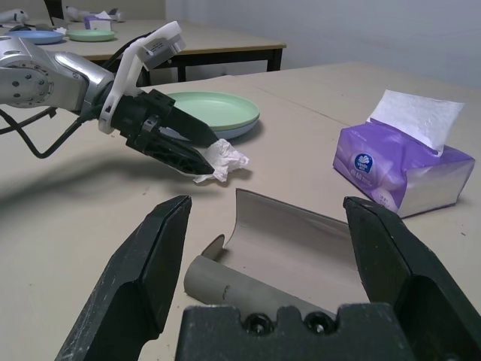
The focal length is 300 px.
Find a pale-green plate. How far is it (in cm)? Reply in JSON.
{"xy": [77, 35], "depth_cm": 108.5}
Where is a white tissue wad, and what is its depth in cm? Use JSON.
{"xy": [221, 154], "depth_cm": 35.3}
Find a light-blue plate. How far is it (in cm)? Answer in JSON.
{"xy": [39, 37], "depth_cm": 98.8}
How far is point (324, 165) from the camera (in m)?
0.408
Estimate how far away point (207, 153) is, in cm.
35.6
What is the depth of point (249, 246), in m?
0.266
